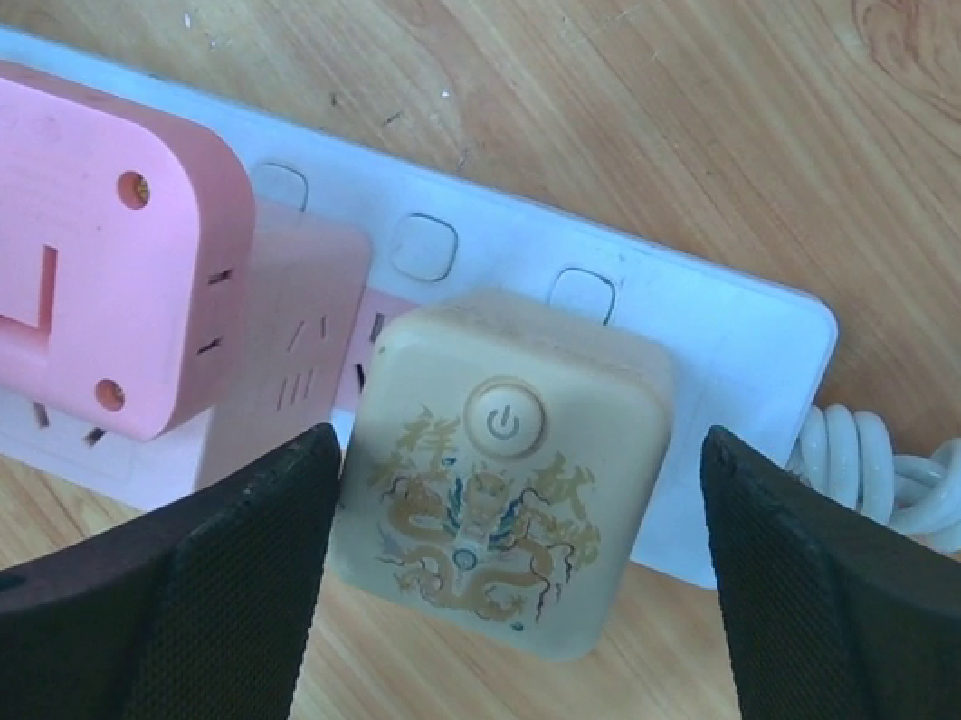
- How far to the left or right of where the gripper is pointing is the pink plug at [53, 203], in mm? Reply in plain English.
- Probably 73 mm left.
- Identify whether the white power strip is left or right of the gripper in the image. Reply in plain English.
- Left, no doubt.
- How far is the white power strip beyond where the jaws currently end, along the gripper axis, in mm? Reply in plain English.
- 63 mm from the fingertips.
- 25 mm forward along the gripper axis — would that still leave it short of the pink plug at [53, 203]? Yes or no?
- No
